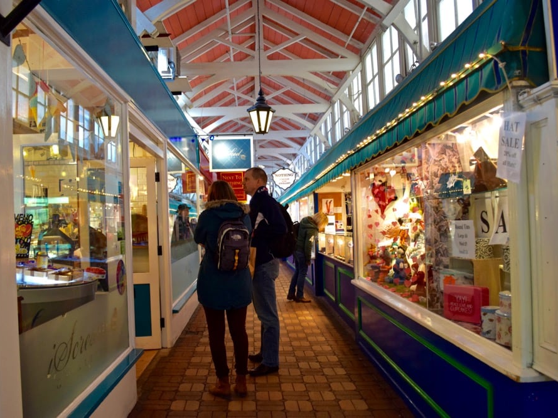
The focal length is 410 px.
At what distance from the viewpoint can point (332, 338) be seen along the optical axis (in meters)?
4.96

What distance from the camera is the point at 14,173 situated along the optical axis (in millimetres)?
1795

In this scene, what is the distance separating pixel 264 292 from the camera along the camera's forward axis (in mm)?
3594

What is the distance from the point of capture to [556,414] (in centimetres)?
189

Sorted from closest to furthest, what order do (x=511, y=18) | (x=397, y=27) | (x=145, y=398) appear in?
(x=511, y=18)
(x=145, y=398)
(x=397, y=27)

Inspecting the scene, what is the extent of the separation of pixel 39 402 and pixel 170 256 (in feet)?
9.76

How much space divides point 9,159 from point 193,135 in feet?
19.3

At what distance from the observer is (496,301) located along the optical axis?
8.49 feet

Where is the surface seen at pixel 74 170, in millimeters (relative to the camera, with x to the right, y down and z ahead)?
(-1222, -228, 2440)

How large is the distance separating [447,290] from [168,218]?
3182mm

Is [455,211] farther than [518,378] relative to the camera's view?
Yes

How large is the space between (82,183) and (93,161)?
0.23 meters

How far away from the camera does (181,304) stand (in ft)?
17.0

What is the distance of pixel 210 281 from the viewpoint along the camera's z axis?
306cm

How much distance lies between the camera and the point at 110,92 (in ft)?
9.75

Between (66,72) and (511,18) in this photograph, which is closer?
(511,18)

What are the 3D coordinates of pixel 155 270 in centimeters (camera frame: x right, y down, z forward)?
(-138, 69, 459)

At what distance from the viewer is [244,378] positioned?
129 inches

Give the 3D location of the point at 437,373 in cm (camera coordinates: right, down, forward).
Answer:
(100, 105, 265)

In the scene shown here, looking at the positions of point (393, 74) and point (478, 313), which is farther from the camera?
point (393, 74)

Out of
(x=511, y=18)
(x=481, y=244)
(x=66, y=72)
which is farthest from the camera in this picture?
(x=481, y=244)

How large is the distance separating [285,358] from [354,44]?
5494 millimetres

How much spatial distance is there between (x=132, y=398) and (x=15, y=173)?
6.70ft
